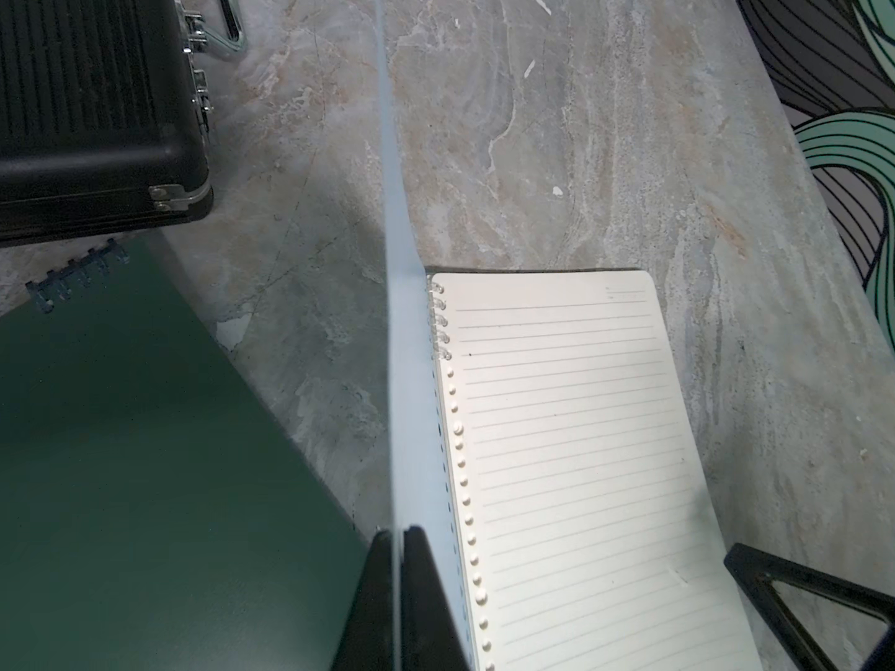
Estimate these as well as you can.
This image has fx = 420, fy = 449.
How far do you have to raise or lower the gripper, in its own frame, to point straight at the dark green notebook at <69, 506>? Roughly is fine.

Down by 70 millimetres.

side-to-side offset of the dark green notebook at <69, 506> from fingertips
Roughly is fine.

Left by 146 millimetres.

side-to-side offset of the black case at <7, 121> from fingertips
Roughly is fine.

Left by 154 millimetres.

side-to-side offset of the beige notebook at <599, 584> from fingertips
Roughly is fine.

Right by 116 millimetres.

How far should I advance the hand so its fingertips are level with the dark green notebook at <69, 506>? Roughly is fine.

64 millimetres.

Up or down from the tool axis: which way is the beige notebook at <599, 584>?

Down.

